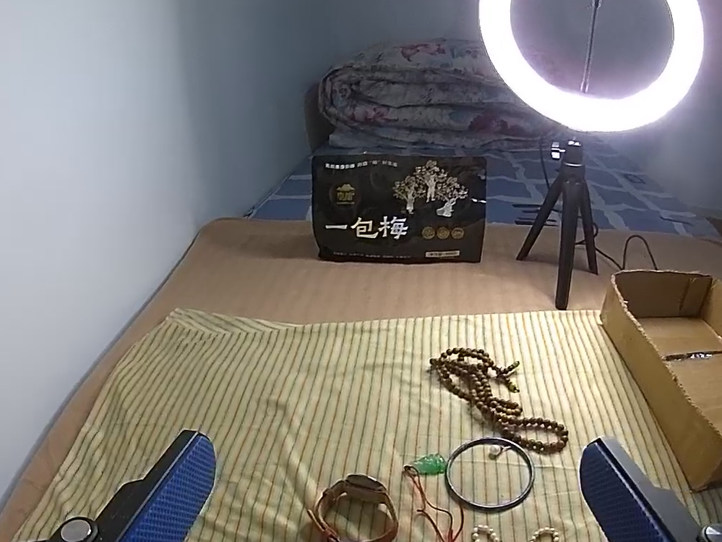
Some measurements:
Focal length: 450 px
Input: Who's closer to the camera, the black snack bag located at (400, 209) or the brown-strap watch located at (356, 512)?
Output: The brown-strap watch
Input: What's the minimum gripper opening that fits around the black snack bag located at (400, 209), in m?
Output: About 0.151 m
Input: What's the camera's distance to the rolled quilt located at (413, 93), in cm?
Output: About 115.9 cm
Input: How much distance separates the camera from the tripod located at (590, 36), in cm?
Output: About 39.4 cm
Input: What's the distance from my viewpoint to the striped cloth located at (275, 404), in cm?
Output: About 39.3 cm
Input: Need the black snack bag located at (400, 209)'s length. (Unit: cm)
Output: About 23.9 cm
